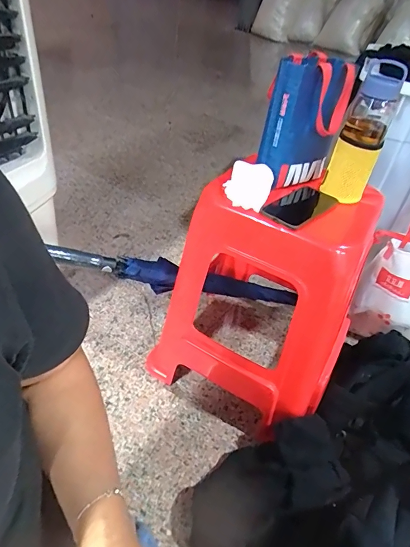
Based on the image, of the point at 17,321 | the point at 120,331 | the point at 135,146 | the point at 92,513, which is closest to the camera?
the point at 17,321

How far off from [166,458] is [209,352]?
0.787 ft

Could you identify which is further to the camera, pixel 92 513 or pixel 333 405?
pixel 333 405

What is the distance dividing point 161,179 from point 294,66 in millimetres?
1088

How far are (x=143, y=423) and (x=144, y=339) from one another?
0.233 meters

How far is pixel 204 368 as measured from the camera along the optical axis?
0.821 metres

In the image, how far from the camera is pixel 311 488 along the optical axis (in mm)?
647

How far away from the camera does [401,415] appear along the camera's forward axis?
74.0 centimetres

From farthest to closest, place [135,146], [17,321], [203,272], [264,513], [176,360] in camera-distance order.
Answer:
[135,146] → [176,360] → [203,272] → [264,513] → [17,321]

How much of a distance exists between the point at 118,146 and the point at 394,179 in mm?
1231

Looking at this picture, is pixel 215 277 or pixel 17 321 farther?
pixel 215 277

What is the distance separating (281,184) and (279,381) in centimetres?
39.3

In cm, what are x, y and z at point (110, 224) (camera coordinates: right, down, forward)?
(-35.0, -18.1, 137.5)

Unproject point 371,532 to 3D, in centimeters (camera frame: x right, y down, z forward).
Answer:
(22.9, 35.5, 51.1)

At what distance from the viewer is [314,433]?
2.412 feet

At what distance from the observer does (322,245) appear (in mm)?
594

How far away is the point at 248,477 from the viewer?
2.357 ft

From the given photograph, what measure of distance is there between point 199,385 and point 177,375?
0.059 meters

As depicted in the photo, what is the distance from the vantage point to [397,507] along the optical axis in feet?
1.866

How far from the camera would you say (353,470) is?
0.703 meters

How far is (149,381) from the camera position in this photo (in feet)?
2.998

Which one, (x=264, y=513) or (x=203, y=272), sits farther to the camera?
(x=203, y=272)

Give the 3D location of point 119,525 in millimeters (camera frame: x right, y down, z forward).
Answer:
(-60, 177, 262)
